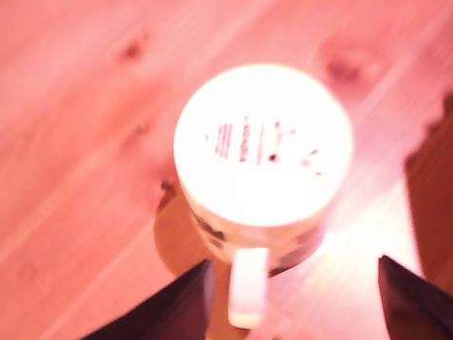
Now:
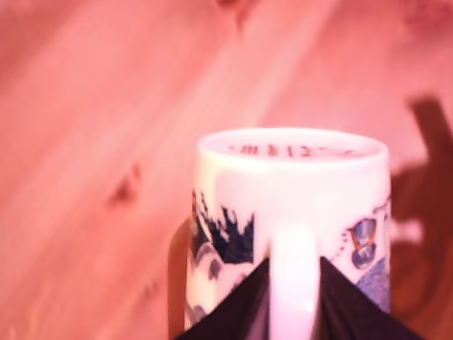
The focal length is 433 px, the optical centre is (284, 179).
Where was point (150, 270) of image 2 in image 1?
[145, 117]
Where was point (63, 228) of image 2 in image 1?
[75, 71]
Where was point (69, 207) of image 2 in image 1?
[83, 55]
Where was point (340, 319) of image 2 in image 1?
on the gripper
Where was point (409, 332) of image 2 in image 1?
on the gripper
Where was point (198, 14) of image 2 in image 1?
out of view
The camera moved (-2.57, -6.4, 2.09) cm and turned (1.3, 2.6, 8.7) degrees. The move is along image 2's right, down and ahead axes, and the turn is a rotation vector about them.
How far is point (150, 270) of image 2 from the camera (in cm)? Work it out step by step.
Same point in image 1: (145, 117)
Lens distortion: small
Corrected for the turn = (145, 117) rotated by (-1.3, -2.6, -8.7) degrees = (116, 150)
Disparity in y = 150 - 270 = -120 px
Pixels from centre = 150 - 179 = -29 px
Depth = (focal length * move down - pixels from centre * move ahead) / disparity = (433 * (-6.4) - (-29) * 2.09) / (-120) = (-2771.2 - (-60.61)) / (-120) = -2710.59 / (-120) = 22.6 cm
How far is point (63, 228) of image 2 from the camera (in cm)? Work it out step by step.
Same point in image 1: (75, 71)
Lens distortion: small
Corrected for the turn = (75, 71) rotated by (-1.3, -2.6, -8.7) degrees = (38, 114)
Disparity in y = 114 - 228 = -114 px
Pixels from centre = 114 - 179 = -65 px
Depth = (focal length * move down - pixels from centre * move ahead) / disparity = (433 * (-6.4) - (-65) * 2.09) / (-114) = (-2771.2 - (-135.85)) / (-114) = -2635.35 / (-114) = 23.1 cm
